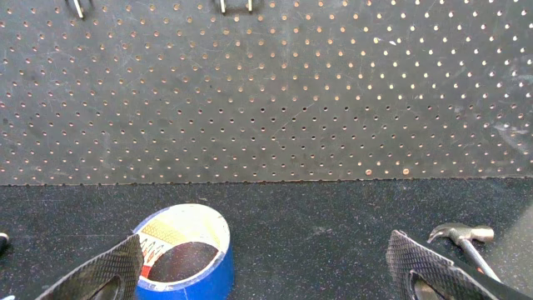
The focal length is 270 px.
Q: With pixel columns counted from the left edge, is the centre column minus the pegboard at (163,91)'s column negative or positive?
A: positive
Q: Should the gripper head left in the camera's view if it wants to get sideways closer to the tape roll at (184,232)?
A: yes
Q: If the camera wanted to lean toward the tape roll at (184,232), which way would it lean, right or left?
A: left
